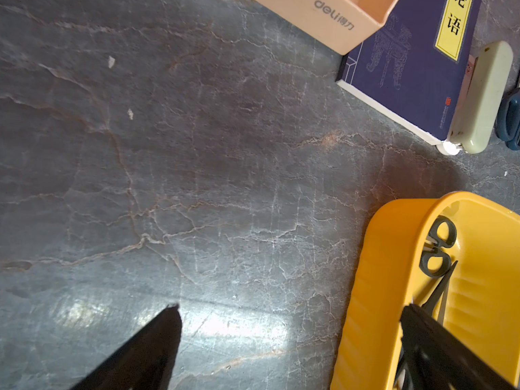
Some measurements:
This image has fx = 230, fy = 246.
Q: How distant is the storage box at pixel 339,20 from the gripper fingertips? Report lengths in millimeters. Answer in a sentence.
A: The distance from the fingertips to the storage box at pixel 339,20 is 174 mm.
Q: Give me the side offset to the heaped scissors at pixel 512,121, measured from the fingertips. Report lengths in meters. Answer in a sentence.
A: The lateral move that lines the hand up with the heaped scissors at pixel 512,121 is 0.283 m to the right.
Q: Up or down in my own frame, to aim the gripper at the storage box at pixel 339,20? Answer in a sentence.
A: In the gripper frame, the vertical direction toward the storage box at pixel 339,20 is up.
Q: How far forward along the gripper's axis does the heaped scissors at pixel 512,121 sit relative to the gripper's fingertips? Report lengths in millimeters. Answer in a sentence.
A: The approach-axis offset between the TCP and the heaped scissors at pixel 512,121 is 235 mm.
